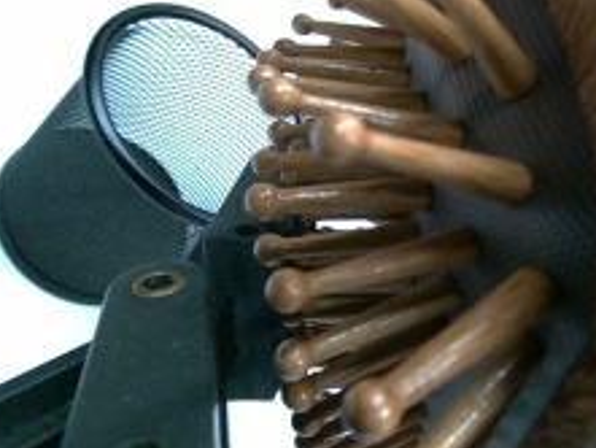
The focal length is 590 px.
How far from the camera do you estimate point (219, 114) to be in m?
0.264

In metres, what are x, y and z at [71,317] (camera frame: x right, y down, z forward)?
(-0.090, 0.037, 0.260)

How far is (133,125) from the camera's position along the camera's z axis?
0.280 meters

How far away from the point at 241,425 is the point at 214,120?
0.465ft

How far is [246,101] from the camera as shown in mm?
255

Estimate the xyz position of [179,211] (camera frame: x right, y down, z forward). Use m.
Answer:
(-0.036, -0.004, 0.193)

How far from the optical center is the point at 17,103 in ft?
0.916

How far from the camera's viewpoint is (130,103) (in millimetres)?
266

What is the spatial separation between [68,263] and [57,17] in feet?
0.441

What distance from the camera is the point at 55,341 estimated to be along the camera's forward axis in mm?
252

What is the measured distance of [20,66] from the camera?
11.32 inches

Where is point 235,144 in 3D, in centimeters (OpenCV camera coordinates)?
(-2.7, -3.6, 27.1)

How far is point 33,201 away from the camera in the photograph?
25.2 centimetres

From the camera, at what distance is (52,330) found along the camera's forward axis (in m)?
0.253

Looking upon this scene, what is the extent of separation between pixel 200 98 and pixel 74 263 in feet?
0.276
